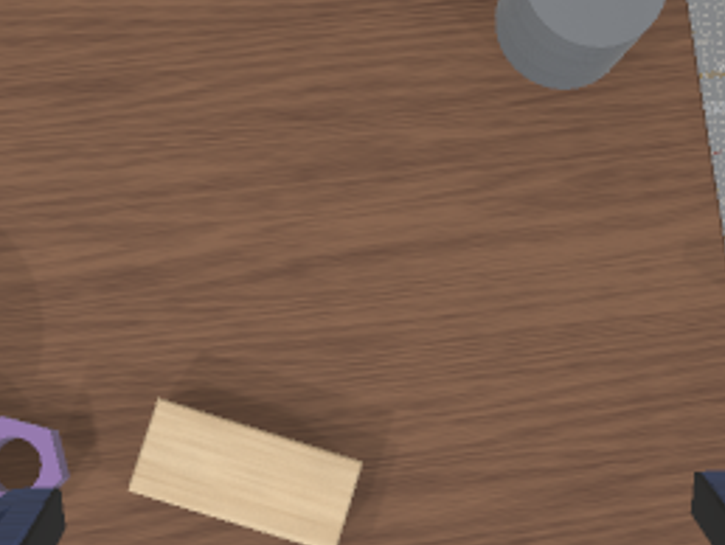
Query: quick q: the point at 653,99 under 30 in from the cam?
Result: yes
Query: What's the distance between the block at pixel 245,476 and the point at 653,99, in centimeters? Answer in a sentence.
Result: In the real scene, the block at pixel 245,476 and the point at 653,99 are separated by 18.2 cm, point to point.
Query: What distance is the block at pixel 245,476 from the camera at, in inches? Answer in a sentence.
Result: The camera sees the block at pixel 245,476 at a depth of 11.8 in.
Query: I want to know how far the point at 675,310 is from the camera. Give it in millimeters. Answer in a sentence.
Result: The camera sees the point at 675,310 at a depth of 342 mm.
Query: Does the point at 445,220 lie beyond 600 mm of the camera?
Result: no
